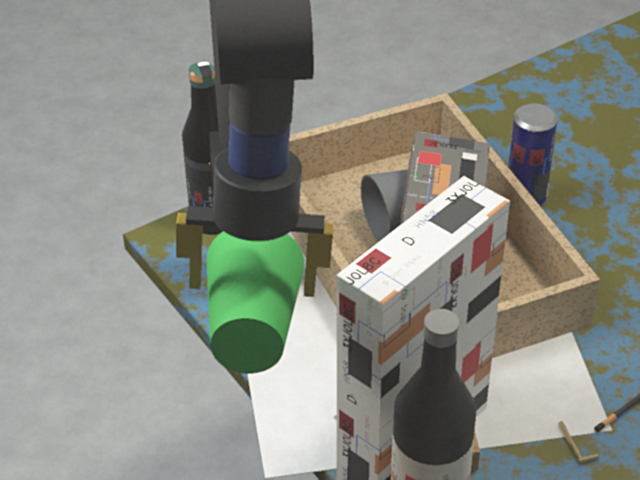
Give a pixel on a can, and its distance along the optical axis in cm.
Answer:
(533, 148), 167.9 cm

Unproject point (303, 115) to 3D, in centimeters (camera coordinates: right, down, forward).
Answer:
(-3.9, -29.5, 327.4)

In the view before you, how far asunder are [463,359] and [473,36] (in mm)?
2217

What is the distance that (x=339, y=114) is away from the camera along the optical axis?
3276 millimetres

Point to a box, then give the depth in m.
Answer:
[394, 310], 1.230 m

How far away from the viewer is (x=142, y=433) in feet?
8.43

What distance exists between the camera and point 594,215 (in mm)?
1744

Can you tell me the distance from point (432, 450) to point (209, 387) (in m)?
1.43

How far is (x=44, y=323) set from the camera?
2.78 meters

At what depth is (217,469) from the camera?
2.51 m

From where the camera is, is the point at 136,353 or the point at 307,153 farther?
the point at 136,353

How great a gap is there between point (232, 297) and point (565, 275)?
22.87 inches

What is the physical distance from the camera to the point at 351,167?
1810mm

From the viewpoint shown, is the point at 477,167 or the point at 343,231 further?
the point at 343,231

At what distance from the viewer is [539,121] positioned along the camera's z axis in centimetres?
166.8

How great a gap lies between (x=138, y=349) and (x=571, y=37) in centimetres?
145.9

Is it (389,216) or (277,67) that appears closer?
(277,67)

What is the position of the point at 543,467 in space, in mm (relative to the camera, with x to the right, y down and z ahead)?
(235, 239, 1453)

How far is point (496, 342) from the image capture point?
1549 millimetres
